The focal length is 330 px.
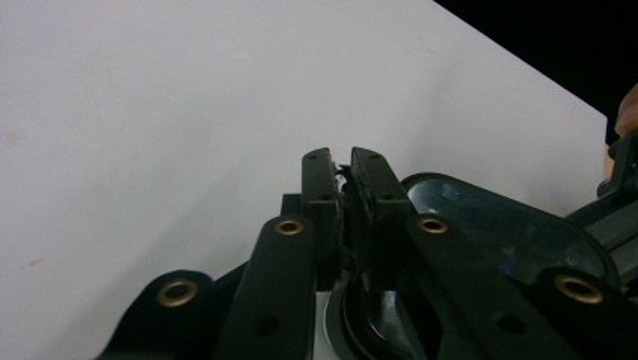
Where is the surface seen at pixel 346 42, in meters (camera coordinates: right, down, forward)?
(0.026, -0.130, 0.311)

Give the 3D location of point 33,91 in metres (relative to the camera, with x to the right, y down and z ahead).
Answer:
(-0.164, -0.051, 0.186)

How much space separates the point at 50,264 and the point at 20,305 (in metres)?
0.018

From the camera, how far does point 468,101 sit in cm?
33.0

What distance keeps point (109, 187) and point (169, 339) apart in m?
0.155

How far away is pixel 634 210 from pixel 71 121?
267 mm

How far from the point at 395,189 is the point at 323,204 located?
0.020m

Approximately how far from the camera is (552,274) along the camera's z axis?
61mm

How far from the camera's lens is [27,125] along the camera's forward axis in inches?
6.92

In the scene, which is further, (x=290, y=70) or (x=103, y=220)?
(x=290, y=70)

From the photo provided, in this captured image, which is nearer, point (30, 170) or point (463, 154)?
point (30, 170)

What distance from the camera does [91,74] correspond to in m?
0.204

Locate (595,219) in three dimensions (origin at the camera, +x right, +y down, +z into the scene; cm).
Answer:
(9.5, 1.3, 11.1)

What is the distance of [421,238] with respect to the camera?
71 millimetres

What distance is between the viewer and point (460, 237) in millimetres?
71

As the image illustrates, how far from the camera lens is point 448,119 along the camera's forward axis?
0.998 ft

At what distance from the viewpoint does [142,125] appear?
0.198m

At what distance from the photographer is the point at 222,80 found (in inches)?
9.34

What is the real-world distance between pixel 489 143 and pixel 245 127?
0.742 feet

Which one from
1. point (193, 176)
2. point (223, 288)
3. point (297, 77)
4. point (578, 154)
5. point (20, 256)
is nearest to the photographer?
point (223, 288)

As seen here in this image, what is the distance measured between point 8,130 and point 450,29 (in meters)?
0.424

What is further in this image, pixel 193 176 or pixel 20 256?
pixel 193 176

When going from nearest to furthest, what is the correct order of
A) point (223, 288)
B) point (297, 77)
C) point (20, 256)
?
point (223, 288), point (20, 256), point (297, 77)
